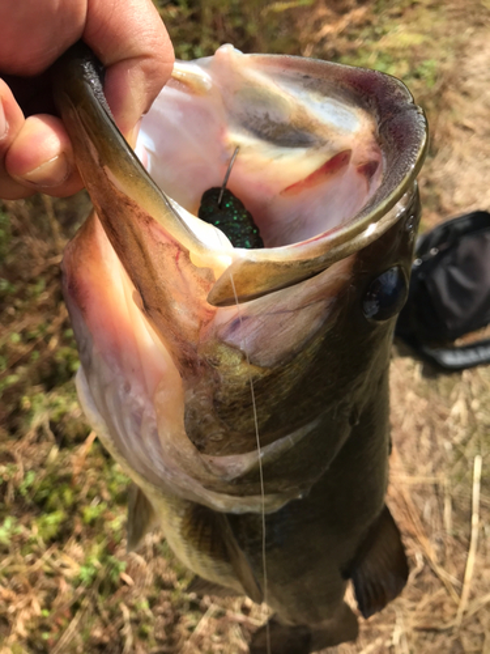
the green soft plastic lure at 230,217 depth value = 246 millimeters.
